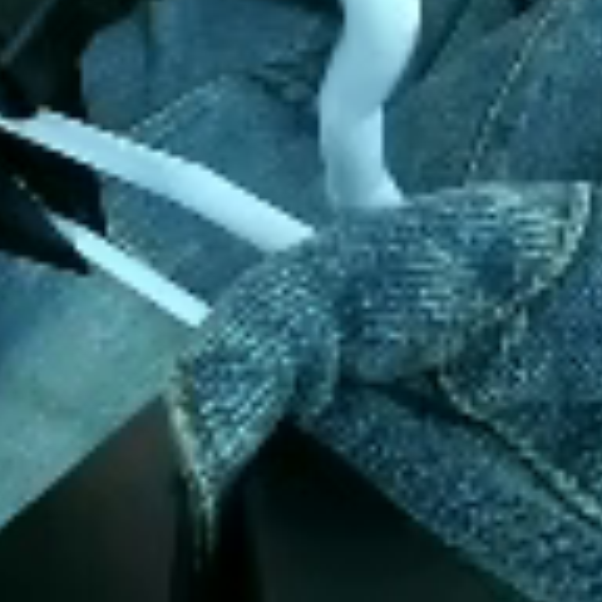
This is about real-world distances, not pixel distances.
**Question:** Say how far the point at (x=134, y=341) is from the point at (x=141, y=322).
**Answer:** roughly 0.6 centimeters

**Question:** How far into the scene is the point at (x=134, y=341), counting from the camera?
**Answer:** roughly 44.0 centimeters

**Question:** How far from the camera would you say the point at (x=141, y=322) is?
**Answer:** roughly 44.0 centimeters

